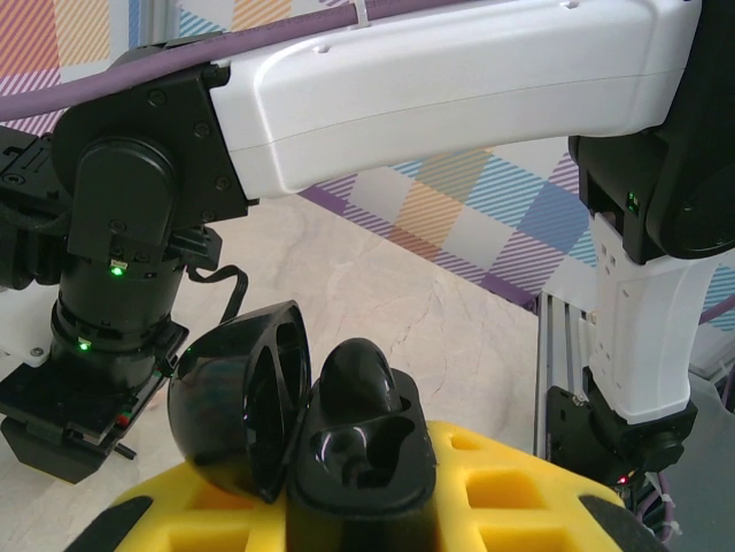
deeper of the spot at (122, 393) and the spot at (703, 470)	the spot at (703, 470)
the spot at (320, 170) depth	18.7 cm
nearer to lens (the spot at (564, 516) / the spot at (117, 104))	the spot at (564, 516)
the spot at (250, 147) depth value	17.2 cm
straight-line distance the spot at (122, 393) to the spot at (320, 170)	18.2 cm
